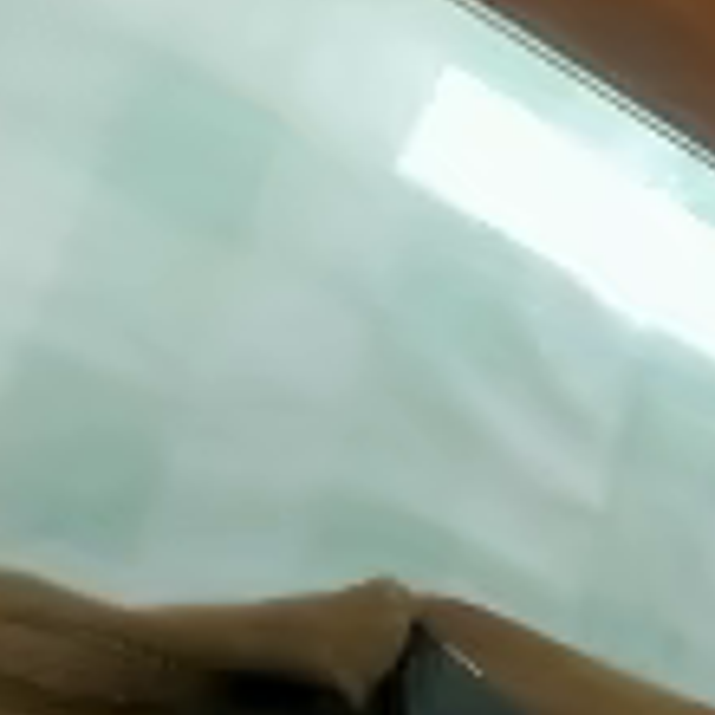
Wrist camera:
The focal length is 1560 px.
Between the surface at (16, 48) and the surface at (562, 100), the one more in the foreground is the surface at (16, 48).
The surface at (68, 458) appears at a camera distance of 33 cm.
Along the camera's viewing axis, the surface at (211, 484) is 34 cm out.
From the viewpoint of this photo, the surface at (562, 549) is 39 cm away.
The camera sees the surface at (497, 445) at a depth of 38 cm.
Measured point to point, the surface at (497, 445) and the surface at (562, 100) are 10 cm apart.
